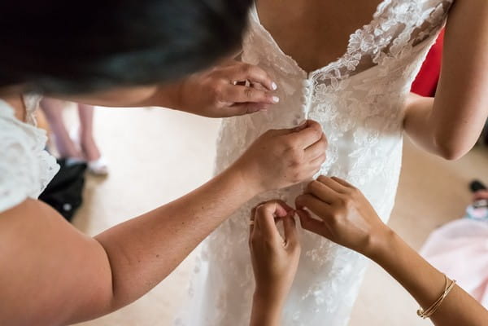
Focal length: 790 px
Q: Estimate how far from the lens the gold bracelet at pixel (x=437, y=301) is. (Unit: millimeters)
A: Close to 954 mm.
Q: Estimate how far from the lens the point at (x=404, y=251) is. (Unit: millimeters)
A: Close to 958 mm.
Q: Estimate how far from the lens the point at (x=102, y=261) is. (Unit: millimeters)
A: Close to 854 mm.
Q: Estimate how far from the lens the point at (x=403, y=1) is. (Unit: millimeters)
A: Close to 903 mm.
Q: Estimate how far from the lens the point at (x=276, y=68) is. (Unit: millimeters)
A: Close to 995 mm.
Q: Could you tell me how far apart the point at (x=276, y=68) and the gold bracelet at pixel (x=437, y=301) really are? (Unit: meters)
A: They're about 0.34 m apart.
